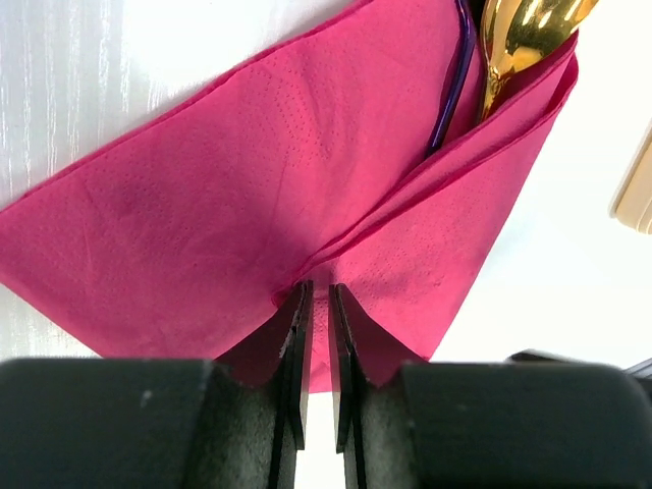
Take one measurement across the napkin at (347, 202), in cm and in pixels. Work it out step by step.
Actual span ≈ 18.9 cm
Opposite edges: (97, 352), (576, 67)
Span in pixels = √((576 - 97)² + (352 - 67)²) = 557 px
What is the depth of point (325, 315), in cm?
15.8
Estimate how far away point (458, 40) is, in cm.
13.1
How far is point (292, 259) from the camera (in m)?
0.140
